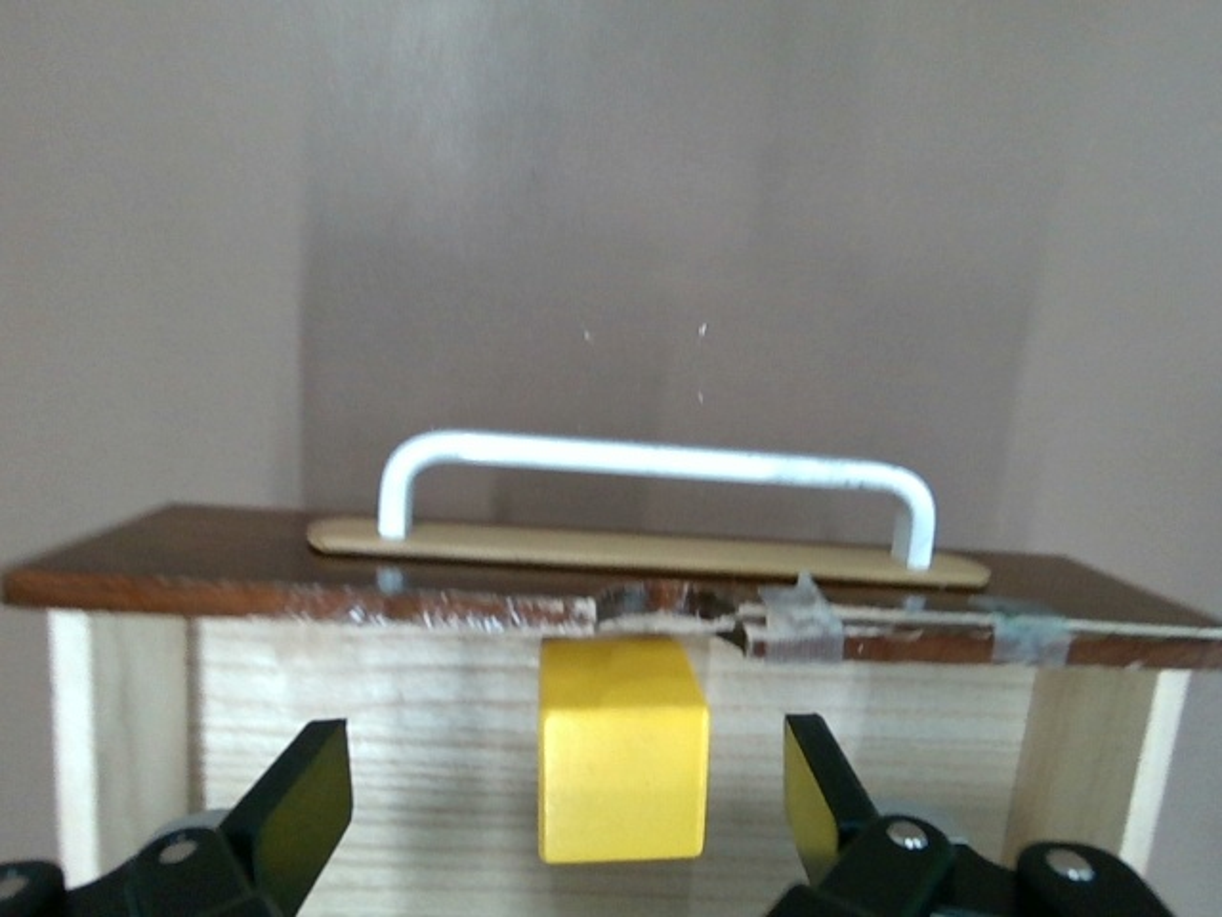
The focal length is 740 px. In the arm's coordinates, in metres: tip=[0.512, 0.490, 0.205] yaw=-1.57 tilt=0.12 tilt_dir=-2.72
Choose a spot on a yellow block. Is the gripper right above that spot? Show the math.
Yellow block: pixel (621, 702)
Where the gripper would land: (567, 490)
Offset right in the image ≈ 0.015 m
Offset up in the image ≈ -0.019 m
Image right, in the arm's axes = (cos(yaw), sin(yaw)) = (cos(-1.57), sin(-1.57)) = (0.001, -1.000)
Image up, in the arm's axes = (-sin(yaw), cos(yaw)) = (1.000, 0.001)
Move = offset right × image right + offset up × image up = 0.015 × (0.001, -1.000) + (-0.019) × (1.000, 0.001) = (-0.019, -0.015) m
Target = tip + move = (0.512, 0.490) + (-0.019, -0.015) = (0.493, 0.475) m
Length of the move = √((-0.019)² + (-0.015)²) = 0.024 m
Lined up (within 0.02 m)? 0.024 ≥ 0.02, so no
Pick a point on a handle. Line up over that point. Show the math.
Handle: pixel (447, 447)
Where the gripper would land: (567, 490)
Offset right in the image ≈ -0.032 m
Offset up in the image ≈ 0.053 m
Image right, in the arm's axes = (cos(yaw), sin(yaw)) = (cos(-1.57), sin(-1.57)) = (0.001, -1.000)
Image up, in the arm's axes = (-sin(yaw), cos(yaw)) = (1.000, 0.001)
Move = offset right × image right + offset up × image up = -0.032 × (0.001, -1.000) + 0.053 × (1.000, 0.001) = (0.053, 0.032) m
Target = tip + move = (0.512, 0.490) + (0.053, 0.032) = (0.565, 0.522) m
Length of the move = √(0.053² + 0.032²) = 0.062 m
Lined up before moving (within 0.02 m)? 0.062 ≥ 0.02, so no
